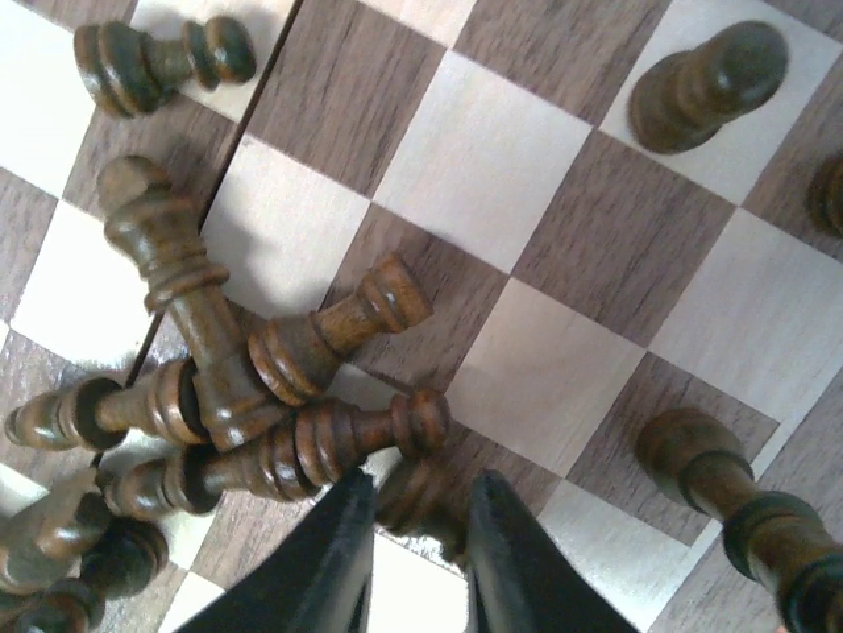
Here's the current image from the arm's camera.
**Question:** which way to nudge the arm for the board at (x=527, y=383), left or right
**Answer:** right

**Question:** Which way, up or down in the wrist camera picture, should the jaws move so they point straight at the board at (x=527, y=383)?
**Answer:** up

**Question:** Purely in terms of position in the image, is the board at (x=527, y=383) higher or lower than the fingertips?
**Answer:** higher

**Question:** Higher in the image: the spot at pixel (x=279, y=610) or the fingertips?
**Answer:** the fingertips

